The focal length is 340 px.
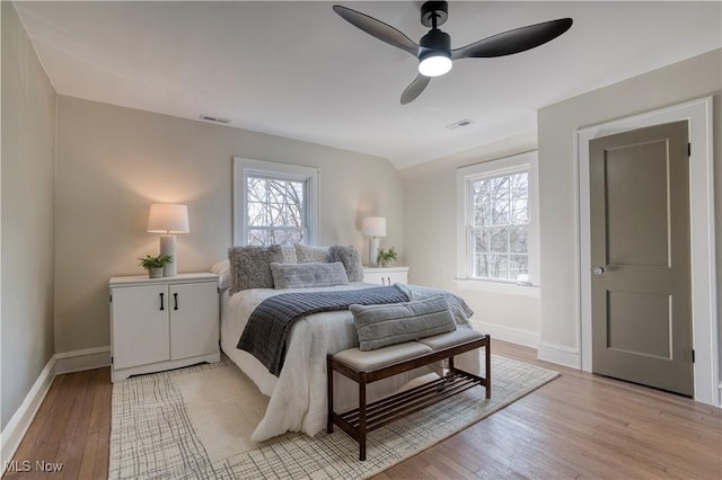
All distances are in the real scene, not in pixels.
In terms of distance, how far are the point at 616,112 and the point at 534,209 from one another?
3.98 feet

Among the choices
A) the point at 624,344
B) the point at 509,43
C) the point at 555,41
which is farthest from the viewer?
the point at 624,344

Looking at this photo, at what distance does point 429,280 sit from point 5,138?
14.9 feet

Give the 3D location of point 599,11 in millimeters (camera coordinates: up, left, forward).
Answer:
(1368, -1429, 2031)

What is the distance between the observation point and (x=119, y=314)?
9.37 feet

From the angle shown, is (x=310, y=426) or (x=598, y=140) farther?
(x=598, y=140)

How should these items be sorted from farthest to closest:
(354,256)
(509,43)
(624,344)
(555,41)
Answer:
(354,256)
(624,344)
(555,41)
(509,43)

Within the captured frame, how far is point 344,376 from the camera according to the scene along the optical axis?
2.19 m

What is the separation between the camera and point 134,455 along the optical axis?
184 centimetres

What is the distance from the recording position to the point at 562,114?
3.23 metres

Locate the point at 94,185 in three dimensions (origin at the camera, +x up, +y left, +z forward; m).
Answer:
(0.52, 2.53, 3.21)

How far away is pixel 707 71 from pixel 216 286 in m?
4.35

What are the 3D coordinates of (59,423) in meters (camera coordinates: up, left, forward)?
(-1.17, 1.93, 2.17)

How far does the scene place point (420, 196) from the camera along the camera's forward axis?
17.3 feet

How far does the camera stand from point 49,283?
2855 mm

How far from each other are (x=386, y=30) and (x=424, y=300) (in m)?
1.74

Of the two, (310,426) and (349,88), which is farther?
(349,88)

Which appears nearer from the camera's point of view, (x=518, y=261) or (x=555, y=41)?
(x=555, y=41)

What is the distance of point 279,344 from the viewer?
2.12 meters

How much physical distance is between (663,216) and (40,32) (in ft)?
15.1

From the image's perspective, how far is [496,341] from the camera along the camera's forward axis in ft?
13.3

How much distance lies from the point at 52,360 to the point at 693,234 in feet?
17.1

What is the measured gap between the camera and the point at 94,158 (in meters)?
3.22
